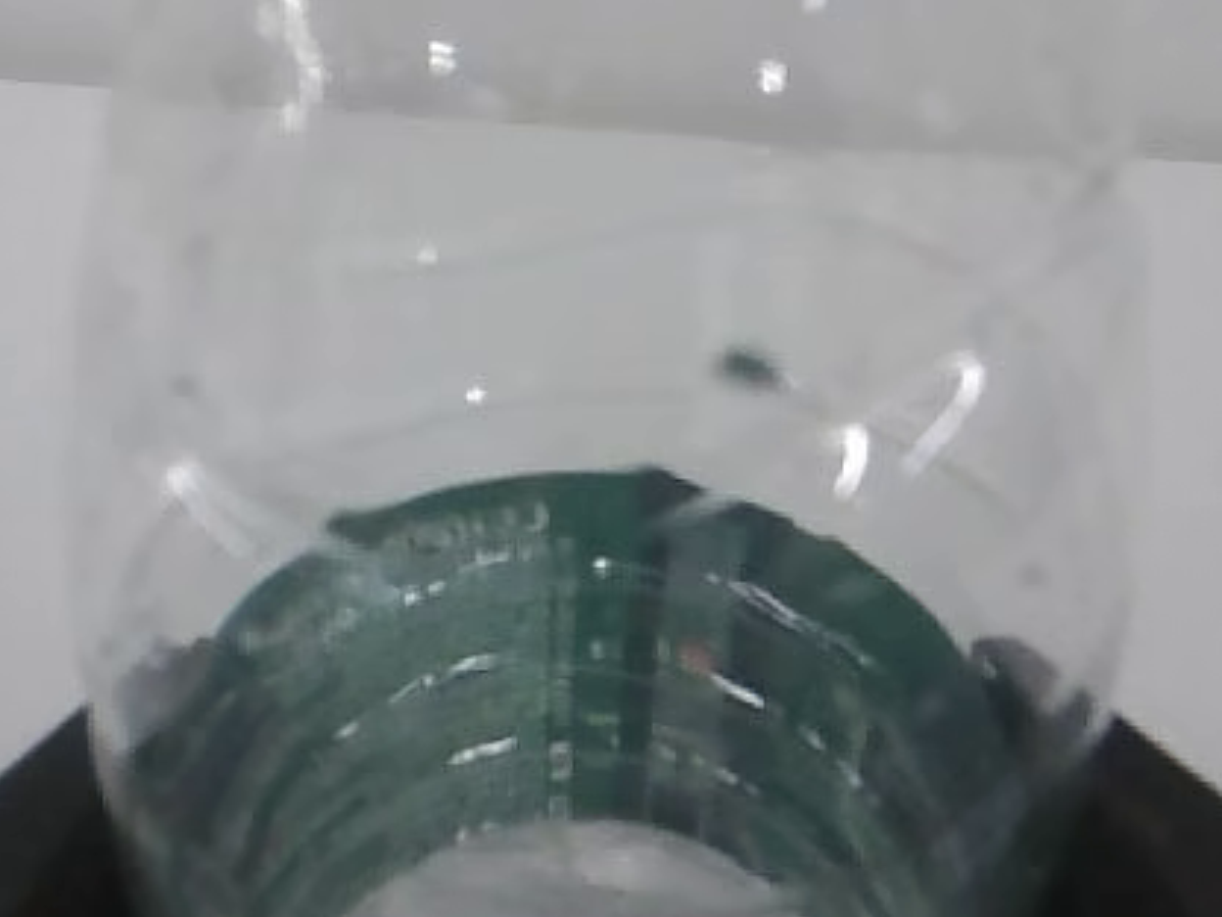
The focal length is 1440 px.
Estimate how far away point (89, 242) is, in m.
0.299
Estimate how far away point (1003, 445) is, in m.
0.265
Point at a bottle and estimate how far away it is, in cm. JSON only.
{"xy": [677, 69], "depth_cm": 35.9}
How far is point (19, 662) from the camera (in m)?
0.206
